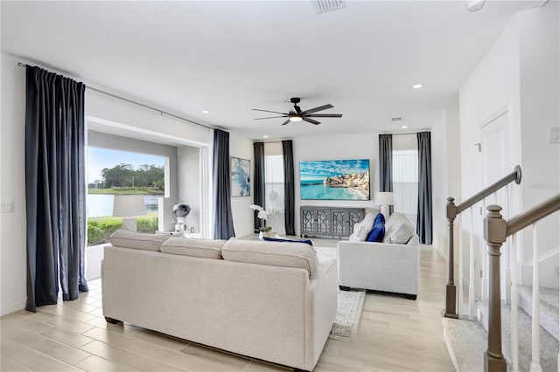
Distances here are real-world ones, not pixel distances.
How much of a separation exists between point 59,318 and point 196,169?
4.68 meters

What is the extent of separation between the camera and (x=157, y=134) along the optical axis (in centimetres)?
463

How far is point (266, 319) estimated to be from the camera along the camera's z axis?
75.7 inches

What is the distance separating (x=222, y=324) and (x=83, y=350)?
1192 mm

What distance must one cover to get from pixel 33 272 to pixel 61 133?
1.57 meters

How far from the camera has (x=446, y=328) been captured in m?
2.14

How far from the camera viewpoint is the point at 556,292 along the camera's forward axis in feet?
6.59

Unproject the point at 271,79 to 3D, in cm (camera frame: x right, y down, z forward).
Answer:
(-10, -133, 343)

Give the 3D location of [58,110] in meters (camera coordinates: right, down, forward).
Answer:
(-2.54, -0.87, 3.13)

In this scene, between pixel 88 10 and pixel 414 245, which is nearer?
pixel 88 10

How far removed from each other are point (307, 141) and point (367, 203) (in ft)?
7.36

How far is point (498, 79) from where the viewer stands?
2562mm

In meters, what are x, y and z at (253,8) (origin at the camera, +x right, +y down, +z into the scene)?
(-0.20, -1.34, 2.06)

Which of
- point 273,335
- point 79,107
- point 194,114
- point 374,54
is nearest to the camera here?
point 273,335

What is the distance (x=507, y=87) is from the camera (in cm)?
237

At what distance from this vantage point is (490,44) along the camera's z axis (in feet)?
8.53

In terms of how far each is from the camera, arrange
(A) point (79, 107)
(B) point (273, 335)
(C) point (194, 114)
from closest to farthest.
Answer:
(B) point (273, 335) < (A) point (79, 107) < (C) point (194, 114)

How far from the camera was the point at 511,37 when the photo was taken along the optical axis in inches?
89.9

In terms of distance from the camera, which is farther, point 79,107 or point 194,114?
point 194,114

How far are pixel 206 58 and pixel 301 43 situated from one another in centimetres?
101

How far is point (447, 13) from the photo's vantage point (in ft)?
6.96

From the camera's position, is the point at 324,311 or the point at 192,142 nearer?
the point at 324,311

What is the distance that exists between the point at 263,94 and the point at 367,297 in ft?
9.96
